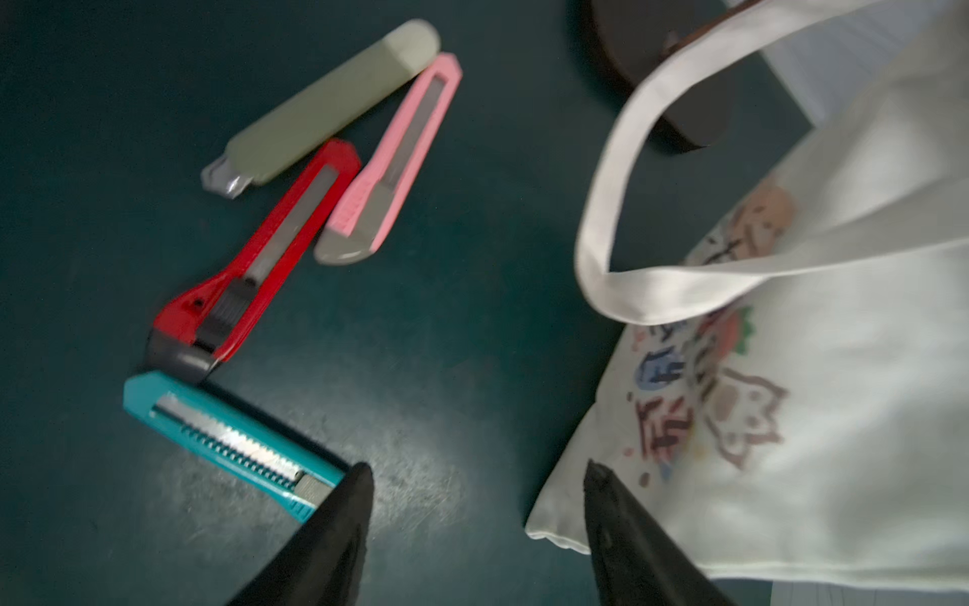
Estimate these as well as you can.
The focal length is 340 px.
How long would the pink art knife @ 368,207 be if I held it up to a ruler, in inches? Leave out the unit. 6.3
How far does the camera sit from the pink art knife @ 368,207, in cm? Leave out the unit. 21.7
